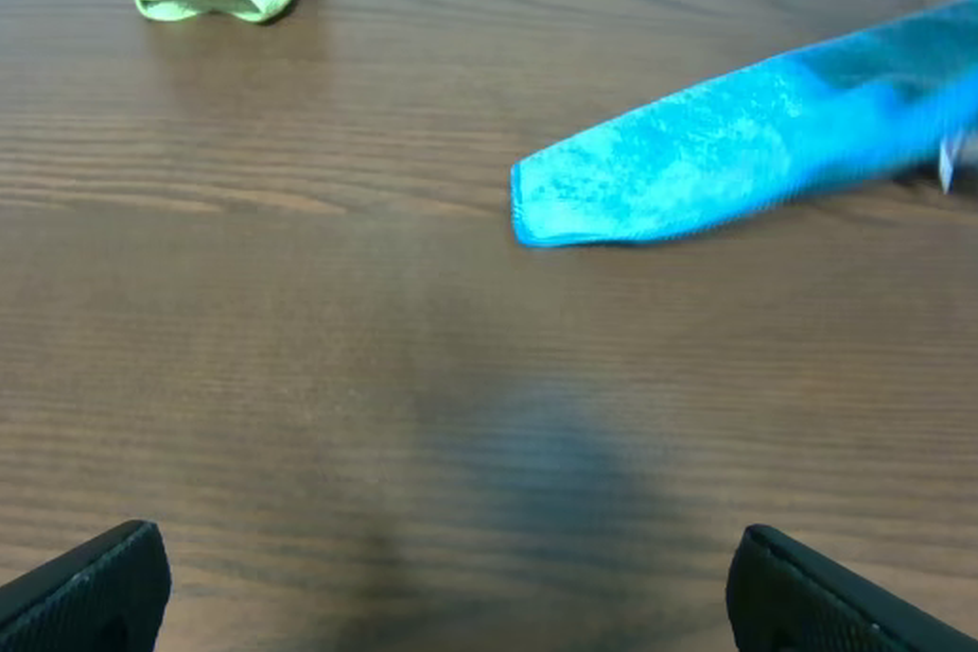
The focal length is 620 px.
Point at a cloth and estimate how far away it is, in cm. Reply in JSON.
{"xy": [837, 114], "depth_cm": 29.0}
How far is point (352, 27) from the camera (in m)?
0.414
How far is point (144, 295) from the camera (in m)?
0.269
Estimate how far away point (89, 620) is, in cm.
7.6
